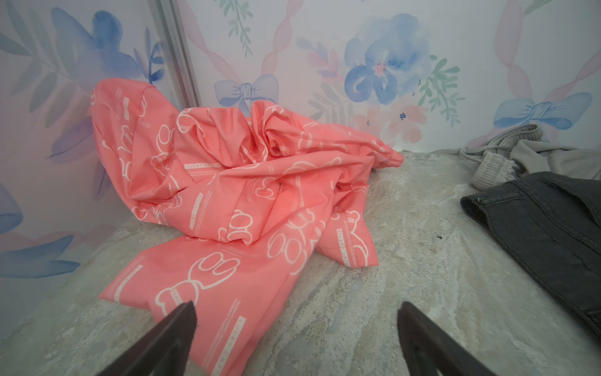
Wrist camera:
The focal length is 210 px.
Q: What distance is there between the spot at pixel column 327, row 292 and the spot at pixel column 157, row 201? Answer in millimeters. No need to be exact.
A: 230 millimeters
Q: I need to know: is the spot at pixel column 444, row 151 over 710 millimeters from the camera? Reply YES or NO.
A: NO
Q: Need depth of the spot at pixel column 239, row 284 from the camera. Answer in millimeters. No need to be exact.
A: 168 millimeters
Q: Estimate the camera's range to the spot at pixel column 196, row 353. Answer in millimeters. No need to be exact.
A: 142 millimeters
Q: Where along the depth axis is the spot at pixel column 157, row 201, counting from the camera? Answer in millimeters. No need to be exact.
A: 267 millimeters
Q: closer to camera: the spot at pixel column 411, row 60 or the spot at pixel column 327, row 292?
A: the spot at pixel column 327, row 292
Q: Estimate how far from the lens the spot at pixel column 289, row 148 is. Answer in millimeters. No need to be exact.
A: 250 millimeters
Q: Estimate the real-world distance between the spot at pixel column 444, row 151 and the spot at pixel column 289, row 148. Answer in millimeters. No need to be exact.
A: 353 millimeters
